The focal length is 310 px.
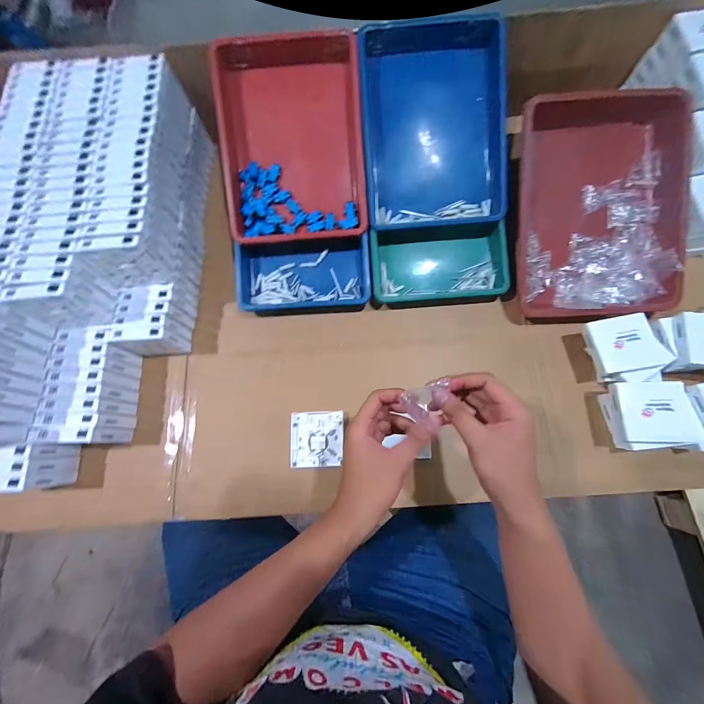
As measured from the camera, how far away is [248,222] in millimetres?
548

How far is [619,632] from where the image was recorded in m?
1.070

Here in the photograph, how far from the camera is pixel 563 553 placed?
0.289 metres

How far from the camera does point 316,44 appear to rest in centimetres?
49.6

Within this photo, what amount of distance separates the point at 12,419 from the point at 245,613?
42.0cm

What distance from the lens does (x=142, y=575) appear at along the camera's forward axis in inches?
42.81

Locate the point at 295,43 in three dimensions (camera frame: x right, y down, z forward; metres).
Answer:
(-0.091, -0.504, 0.498)

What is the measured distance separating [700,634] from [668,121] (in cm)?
154.6

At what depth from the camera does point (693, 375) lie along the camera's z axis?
0.524m

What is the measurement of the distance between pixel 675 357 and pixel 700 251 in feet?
0.767

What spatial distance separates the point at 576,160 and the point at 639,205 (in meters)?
0.133

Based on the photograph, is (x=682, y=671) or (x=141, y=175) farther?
(x=682, y=671)

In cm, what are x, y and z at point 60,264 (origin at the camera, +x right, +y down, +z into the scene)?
(-40.1, -12.0, 41.9)

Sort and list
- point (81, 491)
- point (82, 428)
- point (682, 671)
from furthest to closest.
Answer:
point (682, 671) → point (81, 491) → point (82, 428)

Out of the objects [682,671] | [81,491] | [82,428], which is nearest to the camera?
[82,428]

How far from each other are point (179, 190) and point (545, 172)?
2.078ft

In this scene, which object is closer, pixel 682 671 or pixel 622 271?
pixel 622 271

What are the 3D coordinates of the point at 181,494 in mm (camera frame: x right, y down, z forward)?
(-275, 230, 493)

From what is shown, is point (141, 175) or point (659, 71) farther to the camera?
point (659, 71)

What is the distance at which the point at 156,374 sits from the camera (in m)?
0.549

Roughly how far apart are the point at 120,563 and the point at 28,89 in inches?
53.75

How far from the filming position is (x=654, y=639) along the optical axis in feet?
3.413

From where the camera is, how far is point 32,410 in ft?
1.462
